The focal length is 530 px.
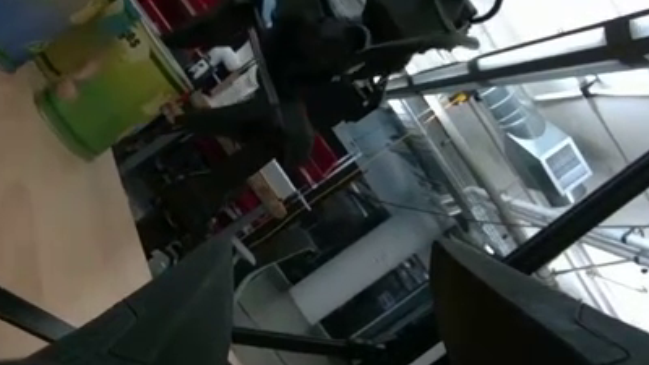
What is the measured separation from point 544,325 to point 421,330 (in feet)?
2.50

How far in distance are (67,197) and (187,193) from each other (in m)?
0.42

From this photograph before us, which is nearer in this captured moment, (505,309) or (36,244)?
(505,309)

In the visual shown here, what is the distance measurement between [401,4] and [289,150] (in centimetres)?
13.8

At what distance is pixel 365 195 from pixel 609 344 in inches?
182.53

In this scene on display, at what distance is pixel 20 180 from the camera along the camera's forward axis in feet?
0.89

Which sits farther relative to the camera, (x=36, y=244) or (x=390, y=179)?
(x=390, y=179)

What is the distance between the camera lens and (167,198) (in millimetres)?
745

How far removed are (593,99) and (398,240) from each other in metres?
1.91

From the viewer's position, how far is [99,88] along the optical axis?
1.243 ft

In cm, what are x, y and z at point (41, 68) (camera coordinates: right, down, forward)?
(-23.2, -9.3, 41.3)

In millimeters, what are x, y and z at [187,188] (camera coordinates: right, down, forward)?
(-195, 9, 733)

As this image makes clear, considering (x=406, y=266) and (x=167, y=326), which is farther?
(x=406, y=266)

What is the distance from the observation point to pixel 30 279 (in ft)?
0.73

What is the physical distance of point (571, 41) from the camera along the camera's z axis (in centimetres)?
239.6

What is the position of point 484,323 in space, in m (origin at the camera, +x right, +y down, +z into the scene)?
(0.025, 0.022, 0.085)

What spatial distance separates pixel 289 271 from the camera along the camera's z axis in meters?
4.87

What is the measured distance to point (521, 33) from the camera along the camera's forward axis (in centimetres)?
381.0

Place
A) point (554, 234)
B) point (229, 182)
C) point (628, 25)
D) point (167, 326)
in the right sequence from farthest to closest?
point (628, 25)
point (554, 234)
point (229, 182)
point (167, 326)

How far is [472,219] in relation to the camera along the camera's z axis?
479.1 cm

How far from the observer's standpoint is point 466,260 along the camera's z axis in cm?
9.6

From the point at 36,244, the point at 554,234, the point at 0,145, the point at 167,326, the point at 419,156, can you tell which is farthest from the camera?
the point at 419,156

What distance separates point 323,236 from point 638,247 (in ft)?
7.74
